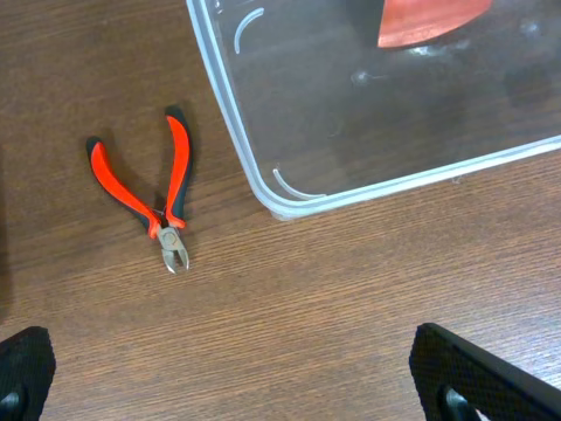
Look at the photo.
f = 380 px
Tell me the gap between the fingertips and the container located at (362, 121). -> 20.5 cm.
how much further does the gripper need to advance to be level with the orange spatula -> 20.8 cm.
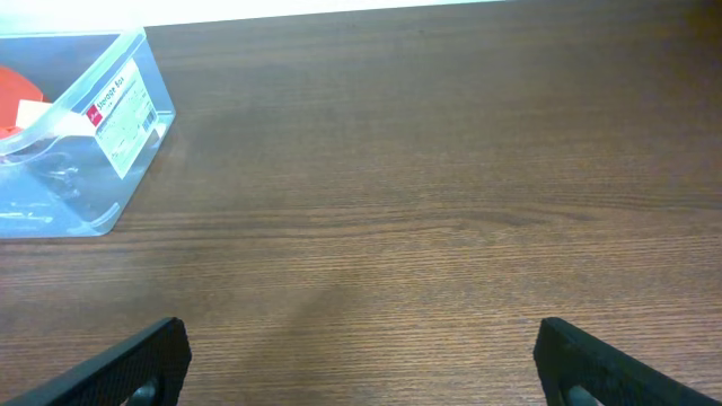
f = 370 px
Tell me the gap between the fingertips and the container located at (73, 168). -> 24.4 cm.
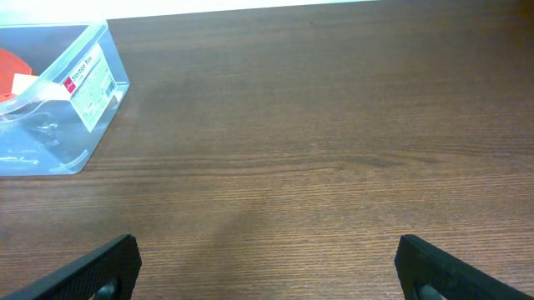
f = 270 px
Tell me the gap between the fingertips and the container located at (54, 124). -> 24.4 cm.
